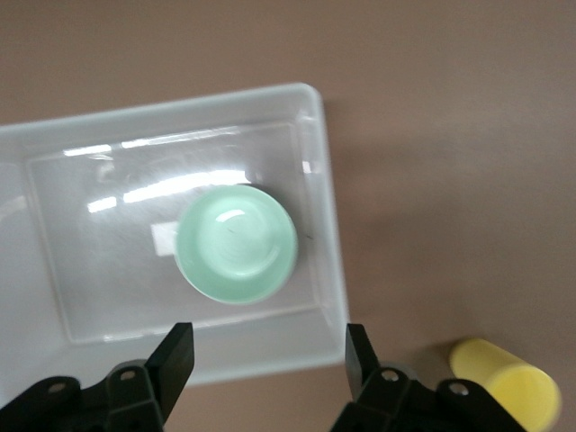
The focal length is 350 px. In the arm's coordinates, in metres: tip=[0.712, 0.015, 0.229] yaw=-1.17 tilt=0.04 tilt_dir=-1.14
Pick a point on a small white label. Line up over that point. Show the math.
Small white label: pixel (163, 231)
Where the gripper would land: (273, 258)
Error right in the image ~ -0.120 m
Error up in the image ~ 0.034 m
Image right, in the arm's axes = (cos(yaw), sin(yaw)) = (cos(-1.17), sin(-1.17)) = (0.390, -0.921)
Image up, in the arm's axes = (-sin(yaw), cos(yaw)) = (0.921, 0.390)
Move = error right * image right + error up * image up = -0.120 * (0.390, -0.921) + 0.034 * (0.921, 0.390) = (-0.015, 0.124) m
Goal = tip + move = (0.712, 0.015) + (-0.015, 0.124) = (0.697, 0.139) m
Distance to move = sqrt((-0.015)**2 + 0.124**2) = 0.125 m
Lined up already (within 0.02 m)? 0.125 >= 0.02, so no
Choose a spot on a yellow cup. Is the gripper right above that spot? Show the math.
Yellow cup: pixel (520, 387)
Where the gripper would land: (273, 258)
Error right in the image ~ 0.263 m
Error up in the image ~ -0.141 m
Image right, in the arm's axes = (cos(yaw), sin(yaw)) = (cos(-1.17), sin(-1.17)) = (0.390, -0.921)
Image up, in the arm's axes = (-sin(yaw), cos(yaw)) = (0.921, 0.390)
Move = error right * image right + error up * image up = 0.263 * (0.390, -0.921) + (-0.141) * (0.921, 0.390) = (-0.027, -0.297) m
Goal = tip + move = (0.712, 0.015) + (-0.027, -0.297) = (0.685, -0.282) m
Distance to move = sqrt((-0.027)**2 + (-0.297)**2) = 0.298 m
Lined up (within 0.02 m)? 0.298 >= 0.02, so no
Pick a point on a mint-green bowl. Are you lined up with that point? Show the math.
Mint-green bowl: pixel (237, 242)
Where the gripper would land: (273, 258)
Error right in the image ~ -0.040 m
Error up in the image ~ 0.019 m
Image right, in the arm's axes = (cos(yaw), sin(yaw)) = (cos(-1.17), sin(-1.17)) = (0.390, -0.921)
Image up, in the arm's axes = (-sin(yaw), cos(yaw)) = (0.921, 0.390)
Move = error right * image right + error up * image up = -0.040 * (0.390, -0.921) + 0.019 * (0.921, 0.390) = (0.002, 0.044) m
Goal = tip + move = (0.712, 0.015) + (0.002, 0.044) = (0.714, 0.059) m
Distance to move = sqrt(0.002**2 + 0.044**2) = 0.044 m
Lined up (within 0.02 m)? 0.044 >= 0.02, so no
